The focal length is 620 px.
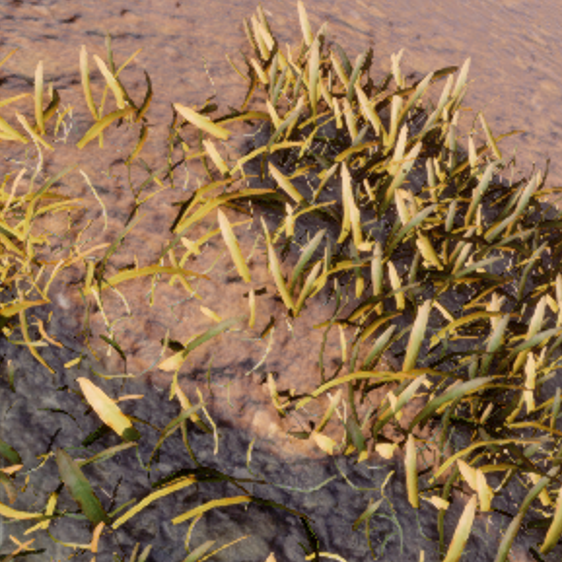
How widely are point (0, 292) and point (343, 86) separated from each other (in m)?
4.55

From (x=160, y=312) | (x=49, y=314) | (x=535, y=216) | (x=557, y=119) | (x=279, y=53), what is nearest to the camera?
(x=49, y=314)

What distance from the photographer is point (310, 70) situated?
19.5 ft

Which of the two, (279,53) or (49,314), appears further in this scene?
(279,53)

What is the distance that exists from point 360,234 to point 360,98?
185 cm

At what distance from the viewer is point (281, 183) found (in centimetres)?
524

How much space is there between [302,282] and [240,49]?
287 cm

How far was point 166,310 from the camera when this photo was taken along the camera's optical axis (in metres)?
4.34

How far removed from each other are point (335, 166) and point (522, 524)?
3.25m

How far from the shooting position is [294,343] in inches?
180

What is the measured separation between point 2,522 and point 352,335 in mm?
2633

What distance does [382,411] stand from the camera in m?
4.13

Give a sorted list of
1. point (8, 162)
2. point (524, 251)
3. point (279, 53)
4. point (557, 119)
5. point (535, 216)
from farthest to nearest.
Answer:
point (557, 119) > point (535, 216) > point (279, 53) > point (524, 251) > point (8, 162)

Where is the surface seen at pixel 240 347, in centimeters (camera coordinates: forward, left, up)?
(437, 25, -46)

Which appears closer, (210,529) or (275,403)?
(210,529)

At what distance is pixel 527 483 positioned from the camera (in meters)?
4.49

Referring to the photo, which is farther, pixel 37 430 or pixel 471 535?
pixel 471 535

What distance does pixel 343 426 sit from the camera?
14.0 feet

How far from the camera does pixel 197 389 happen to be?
3.72m

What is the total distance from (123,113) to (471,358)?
10.4 ft

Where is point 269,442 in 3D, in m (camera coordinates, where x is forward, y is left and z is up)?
(3.90, 0.05, -1.01)

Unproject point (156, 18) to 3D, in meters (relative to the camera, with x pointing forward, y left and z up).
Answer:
(6.62, 1.21, 2.66)

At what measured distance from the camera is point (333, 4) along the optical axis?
8551 millimetres
